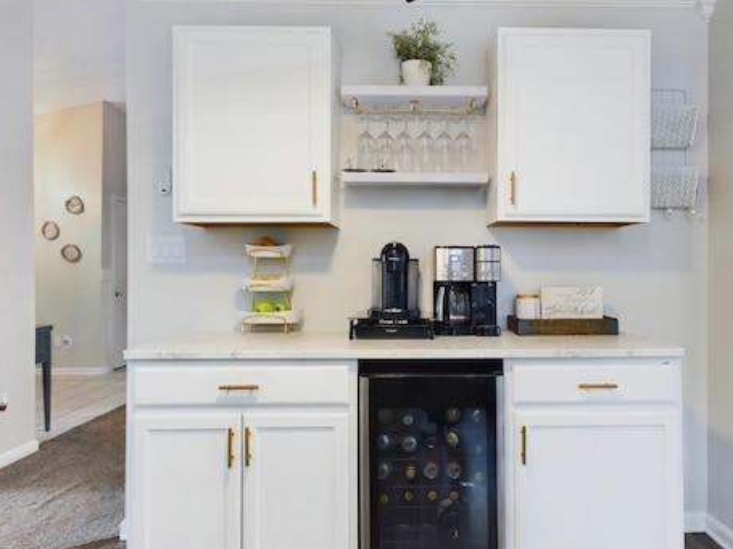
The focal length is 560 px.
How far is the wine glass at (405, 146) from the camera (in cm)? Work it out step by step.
Endpoints: (405, 121), (405, 172)
Real span ≈ 23.0 cm
Span in the image = 172 − 121 = 51 px
Distance from the camera = focal length × real span / span in the image = 560 × 23.0 / 51 = 252.5 cm
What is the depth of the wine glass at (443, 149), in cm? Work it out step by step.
Endpoints: (444, 120), (444, 172)
Real span ≈ 23.1 cm
Span in the image = 172 − 120 = 52 px
Distance from the camera = focal length × real span / span in the image = 560 × 23.1 / 52 = 248.8 cm
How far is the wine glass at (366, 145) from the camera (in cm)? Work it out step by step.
Endpoints: (367, 119), (367, 170)
Real span ≈ 22.8 cm
Span in the image = 170 − 119 = 51 px
Distance from the camera = focal length × real span / span in the image = 560 × 22.8 / 51 = 250.4 cm
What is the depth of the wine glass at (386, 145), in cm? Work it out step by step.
Endpoints: (385, 120), (388, 171)
Real span ≈ 22.7 cm
Span in the image = √((388 − 385)² + (171 − 120)²) = 51 px
Distance from the camera = focal length × real span / span in the image = 560 × 22.7 / 51 = 249.3 cm
